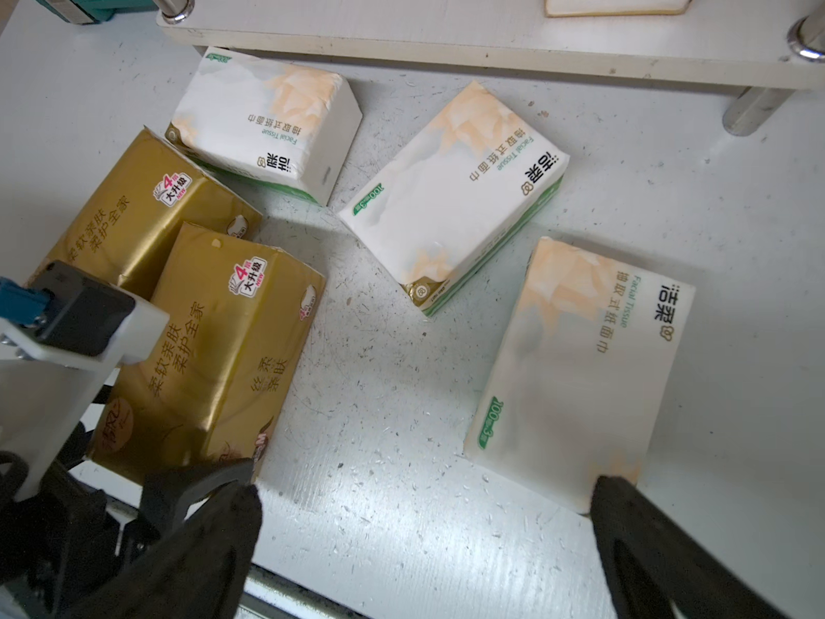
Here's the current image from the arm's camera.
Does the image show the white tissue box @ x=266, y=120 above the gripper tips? Yes.
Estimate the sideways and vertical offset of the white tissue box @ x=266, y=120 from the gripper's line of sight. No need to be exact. 12 cm to the left, 9 cm up.
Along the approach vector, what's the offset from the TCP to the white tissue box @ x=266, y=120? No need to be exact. 24 cm.
